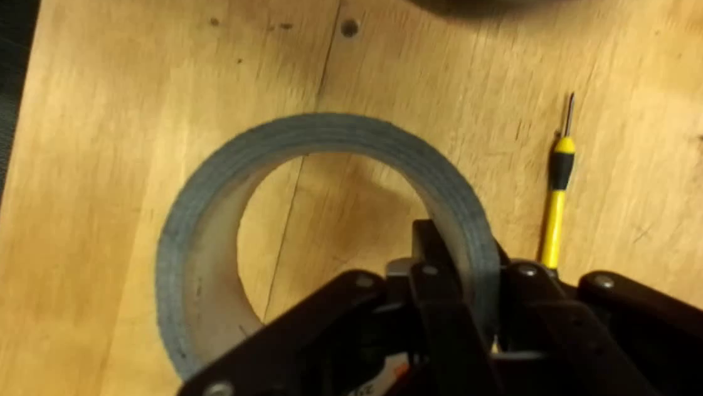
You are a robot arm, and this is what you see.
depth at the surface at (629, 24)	26.1 cm
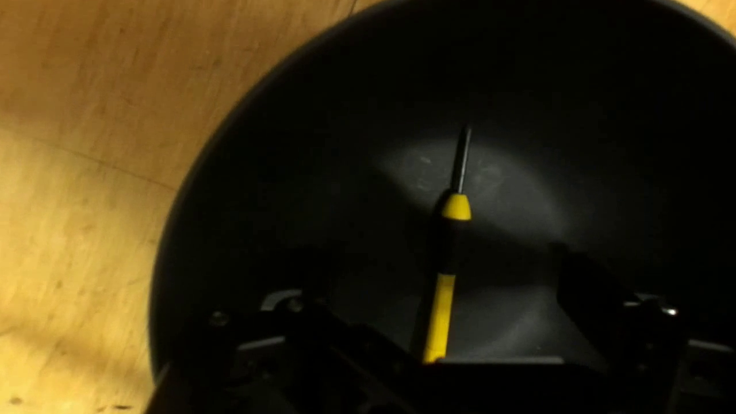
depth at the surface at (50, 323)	15.6 cm
